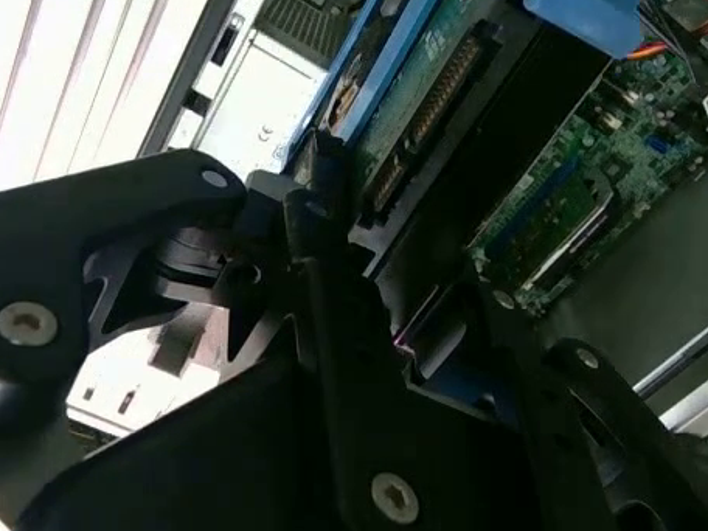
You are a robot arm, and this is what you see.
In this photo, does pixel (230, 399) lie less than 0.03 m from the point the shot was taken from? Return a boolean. False
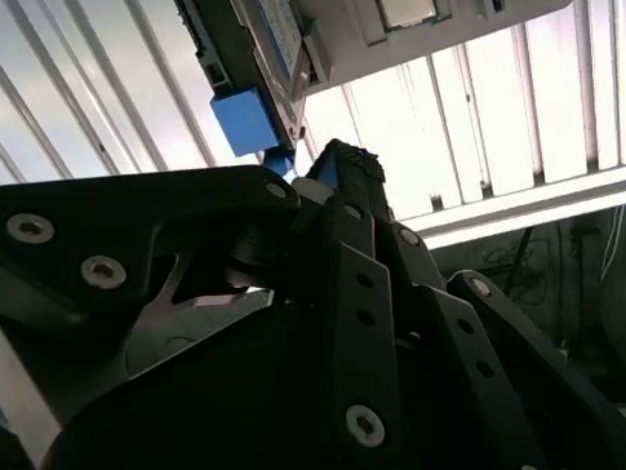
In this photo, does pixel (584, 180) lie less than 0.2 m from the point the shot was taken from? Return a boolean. False
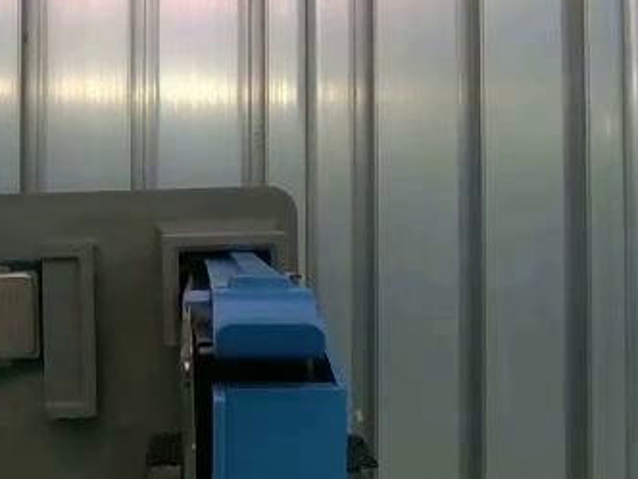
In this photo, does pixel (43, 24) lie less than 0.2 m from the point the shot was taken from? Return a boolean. False
